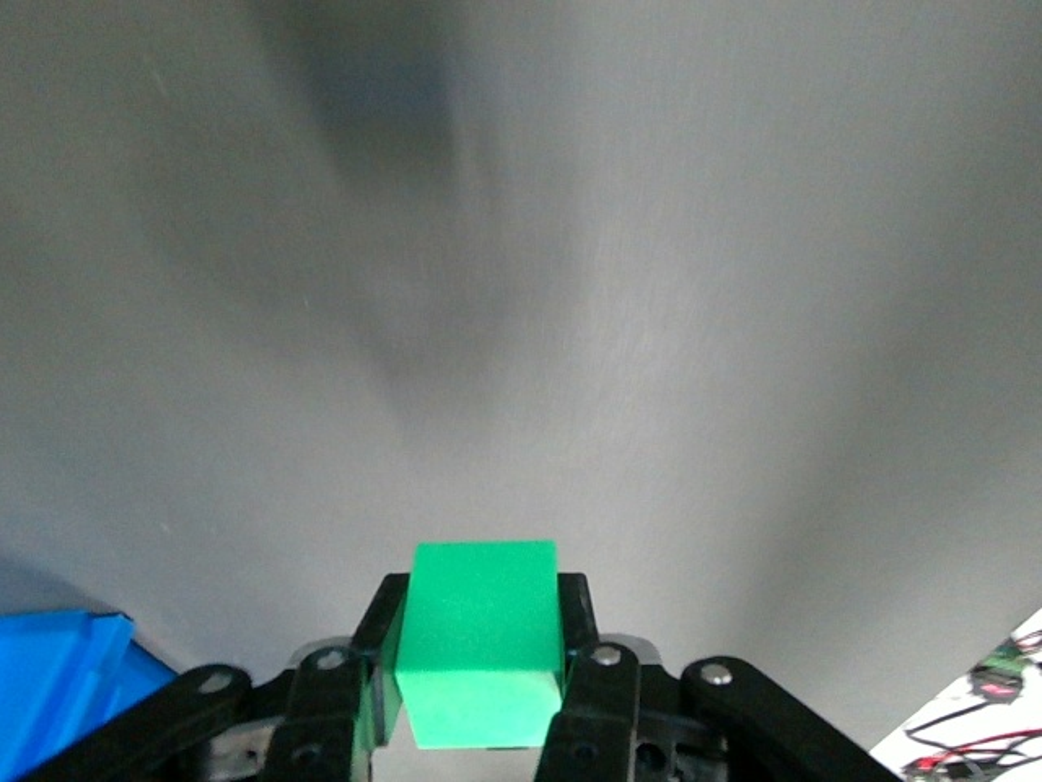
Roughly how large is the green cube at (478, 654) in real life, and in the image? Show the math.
True size ≈ 4.6 cm
Opposite edges: (478, 541), (478, 748)
Size in the image = 748 - 541 = 207 px
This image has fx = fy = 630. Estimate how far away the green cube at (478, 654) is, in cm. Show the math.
Distance from the camera = focal length * true size / size in the image = 630 * 4.6 / 207 = 14.0 cm
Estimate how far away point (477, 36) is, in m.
0.171
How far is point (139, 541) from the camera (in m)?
0.351
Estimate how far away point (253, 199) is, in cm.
20.5
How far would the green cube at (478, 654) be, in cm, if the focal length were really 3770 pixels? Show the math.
Distance from the camera = focal length * true size / size in the image = 3770 * 4.6 / 207 = 83.8 cm
